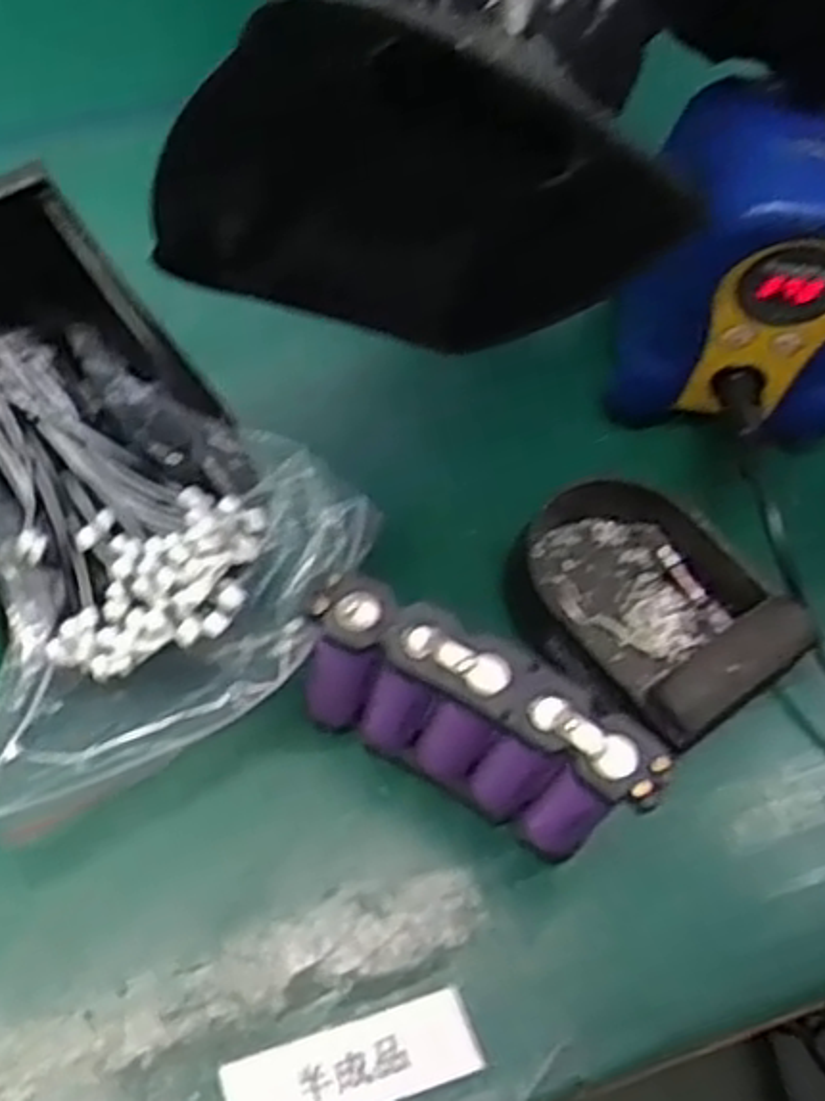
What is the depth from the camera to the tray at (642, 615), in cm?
44.0
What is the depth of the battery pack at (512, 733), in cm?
38.7
